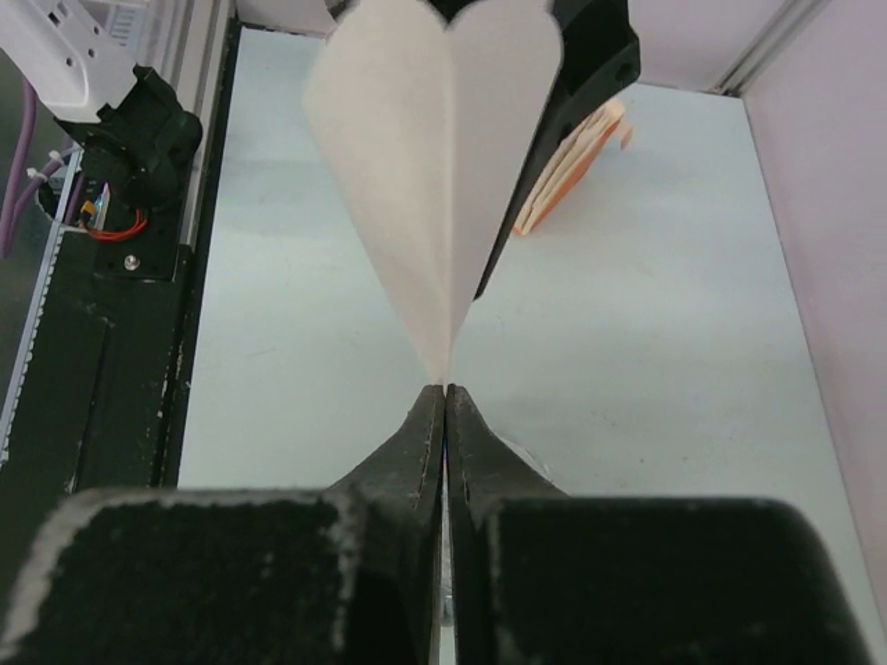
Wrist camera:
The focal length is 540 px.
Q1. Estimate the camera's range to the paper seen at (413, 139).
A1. ~149 millimetres.

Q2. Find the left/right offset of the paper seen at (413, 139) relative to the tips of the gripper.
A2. Left: 9 millimetres.

